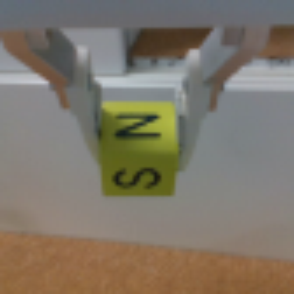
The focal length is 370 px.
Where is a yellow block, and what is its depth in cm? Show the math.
Position in the image: (138, 152)
Edge pixels: (99, 148), (176, 148)
Apparent span = 176 − 99 = 77 px
True span ≈ 3.7 cm
Distance = focal length × true span ÷ apparent span = 370 × 3.7 ÷ 77 = 17.8 cm
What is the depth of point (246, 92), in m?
0.354
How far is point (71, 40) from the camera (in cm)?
37.2
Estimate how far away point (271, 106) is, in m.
0.358
